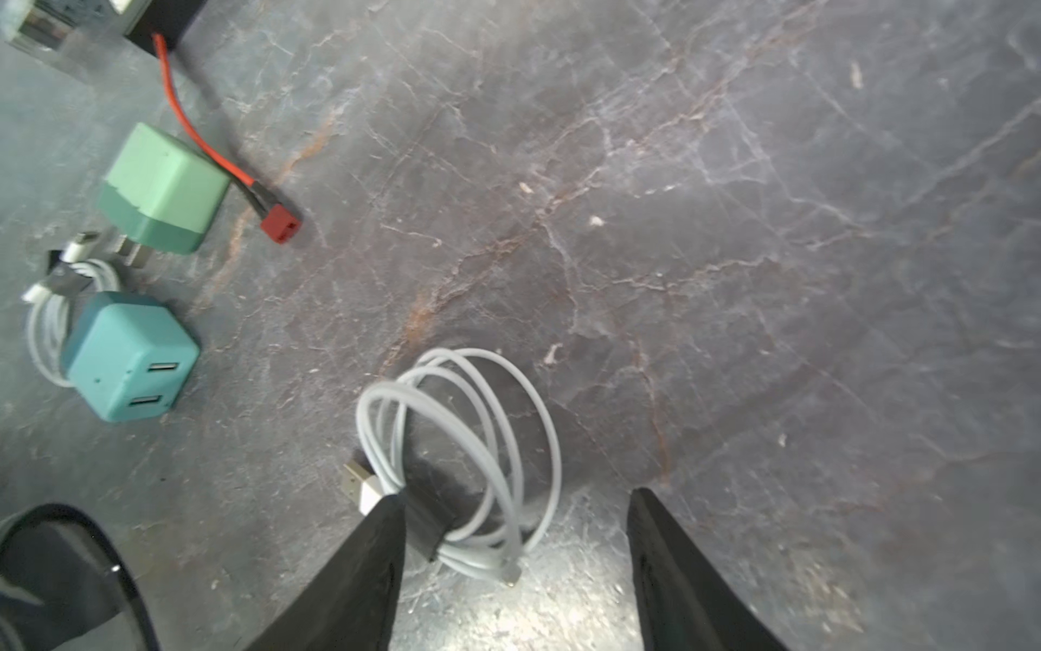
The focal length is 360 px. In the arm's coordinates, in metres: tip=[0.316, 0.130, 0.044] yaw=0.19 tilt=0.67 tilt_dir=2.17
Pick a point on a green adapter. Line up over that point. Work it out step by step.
Green adapter: pixel (164, 188)
Going straight down, the gripper lands at: (543, 485)
Error right in the picture ≈ -0.169 m
Error up in the picture ≈ 0.111 m
Picture right, in the arm's axes = (cos(yaw), sin(yaw)) = (cos(0.19), sin(0.19)) = (0.982, 0.189)
Picture up, in the arm's axes = (-sin(yaw), cos(yaw)) = (-0.189, 0.982)
Move = error right × picture right + error up × picture up = -0.169 × (0.982, 0.189) + 0.111 × (-0.189, 0.982) = (-0.187, 0.077) m
Target = tip + move = (0.316, 0.130) + (-0.187, 0.077) = (0.129, 0.207) m
Length of the move = √((-0.187)² + 0.077²) = 0.202 m
Lined up to begin with (within 0.02 m)? 0.202 ≥ 0.02, so no
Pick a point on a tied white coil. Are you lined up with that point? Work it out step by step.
Tied white coil: pixel (479, 554)
Going straight down, the gripper lands at: (543, 485)
Error right in the picture ≈ -0.022 m
Error up in the picture ≈ -0.023 m
Picture right, in the arm's axes = (cos(yaw), sin(yaw)) = (cos(0.19), sin(0.19)) = (0.982, 0.189)
Picture up, in the arm's axes = (-sin(yaw), cos(yaw)) = (-0.189, 0.982)
Move = error right × picture right + error up × picture up = -0.022 × (0.982, 0.189) + (-0.023) × (-0.189, 0.982) = (-0.017, -0.027) m
Target = tip + move = (0.316, 0.130) + (-0.017, -0.027) = (0.299, 0.103) m
Length of the move = √((-0.017)² + (-0.027)²) = 0.032 m
Lined up (within 0.02 m)? 0.032 ≥ 0.02, so no
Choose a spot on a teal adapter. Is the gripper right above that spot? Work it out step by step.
Teal adapter: pixel (128, 353)
Going straight down, the gripper lands at: (543, 485)
Error right in the picture ≈ -0.180 m
Error up in the picture ≈ 0.041 m
Picture right, in the arm's axes = (cos(yaw), sin(yaw)) = (cos(0.19), sin(0.19)) = (0.982, 0.189)
Picture up, in the arm's axes = (-sin(yaw), cos(yaw)) = (-0.189, 0.982)
Move = error right × picture right + error up × picture up = -0.180 × (0.982, 0.189) + 0.041 × (-0.189, 0.982) = (-0.185, 0.006) m
Target = tip + move = (0.316, 0.130) + (-0.185, 0.006) = (0.131, 0.136) m
Length of the move = √((-0.185)² + 0.006²) = 0.185 m
Lined up (within 0.02 m)? 0.185 ≥ 0.02, so no
